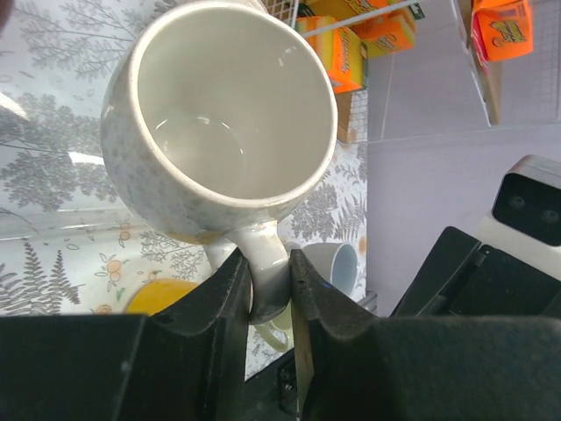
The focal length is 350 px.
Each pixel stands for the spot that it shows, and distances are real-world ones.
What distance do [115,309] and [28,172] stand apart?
13.8 centimetres

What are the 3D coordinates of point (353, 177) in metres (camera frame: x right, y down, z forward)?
(0.165, -0.074, 0.708)

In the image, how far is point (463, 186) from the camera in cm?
68.4

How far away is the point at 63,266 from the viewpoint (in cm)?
27.8

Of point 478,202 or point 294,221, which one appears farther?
point 478,202

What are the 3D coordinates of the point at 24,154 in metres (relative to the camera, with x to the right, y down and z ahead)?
(-0.185, -0.044, 0.252)

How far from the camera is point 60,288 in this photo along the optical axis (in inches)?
10.92

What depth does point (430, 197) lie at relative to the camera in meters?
0.723

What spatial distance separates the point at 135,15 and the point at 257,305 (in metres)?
0.314

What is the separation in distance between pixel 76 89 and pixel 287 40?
222 millimetres

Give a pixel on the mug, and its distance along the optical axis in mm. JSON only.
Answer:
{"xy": [223, 132], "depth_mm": 178}

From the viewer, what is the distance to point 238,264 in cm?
11.8

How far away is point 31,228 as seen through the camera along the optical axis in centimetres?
25.9

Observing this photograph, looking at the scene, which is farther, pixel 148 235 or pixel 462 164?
pixel 462 164

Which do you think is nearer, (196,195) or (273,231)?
(196,195)

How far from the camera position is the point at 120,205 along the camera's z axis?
1.028ft

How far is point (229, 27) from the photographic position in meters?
0.131

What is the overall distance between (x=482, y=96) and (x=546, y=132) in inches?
10.67
